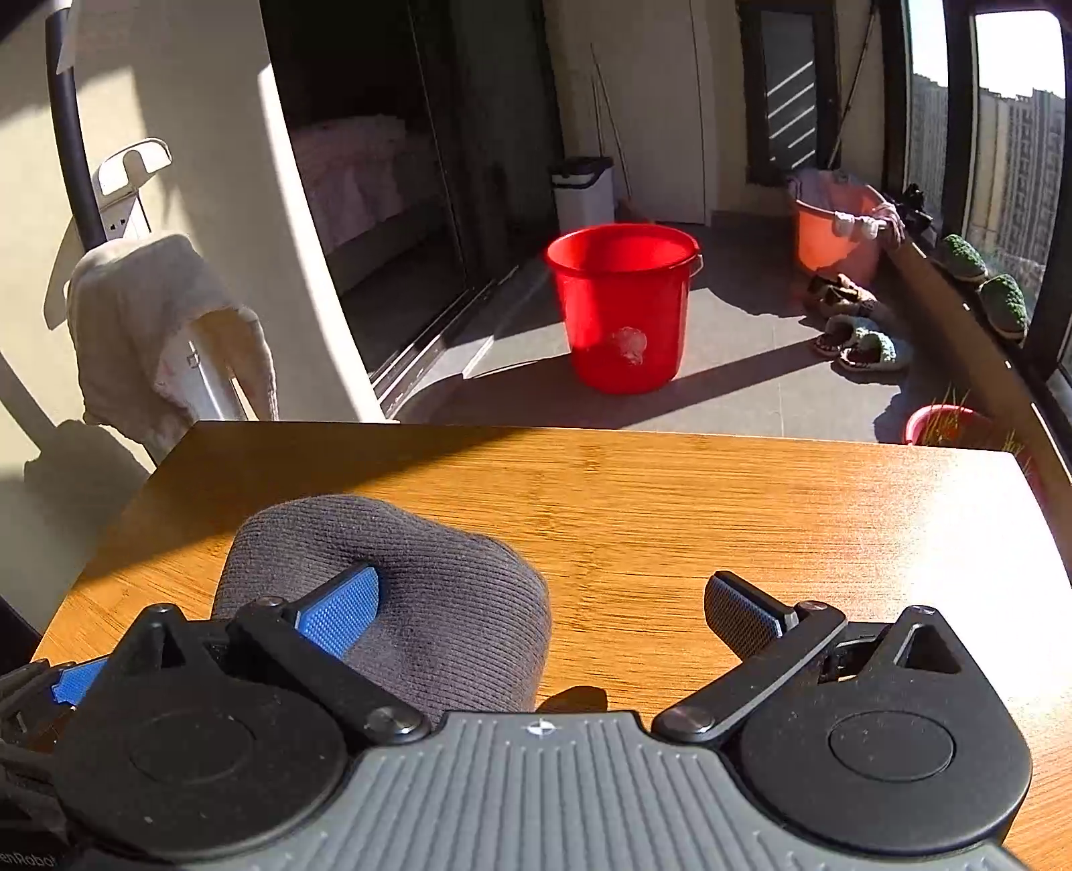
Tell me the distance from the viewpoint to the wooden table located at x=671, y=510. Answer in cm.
22.3 cm.
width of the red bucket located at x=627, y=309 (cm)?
29.0 cm.
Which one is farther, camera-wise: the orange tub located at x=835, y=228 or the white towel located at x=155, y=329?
The orange tub.
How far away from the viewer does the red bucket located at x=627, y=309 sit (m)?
1.012 m.
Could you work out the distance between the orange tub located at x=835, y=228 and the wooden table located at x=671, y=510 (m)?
1.590 m.
